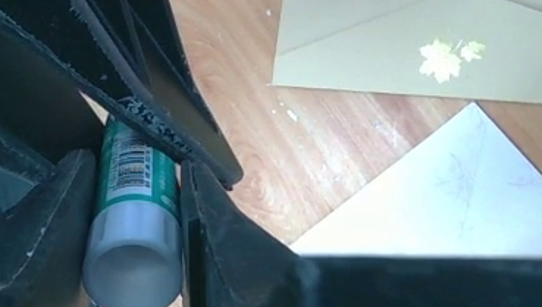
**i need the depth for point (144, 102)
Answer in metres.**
0.136 metres

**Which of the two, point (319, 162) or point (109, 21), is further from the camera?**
point (319, 162)

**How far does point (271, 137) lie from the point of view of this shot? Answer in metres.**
0.409 metres

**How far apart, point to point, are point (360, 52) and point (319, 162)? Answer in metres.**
0.070 metres

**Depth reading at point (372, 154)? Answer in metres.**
0.376 metres

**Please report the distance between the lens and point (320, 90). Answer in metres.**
0.393 metres

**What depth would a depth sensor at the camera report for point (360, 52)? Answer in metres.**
0.380 metres

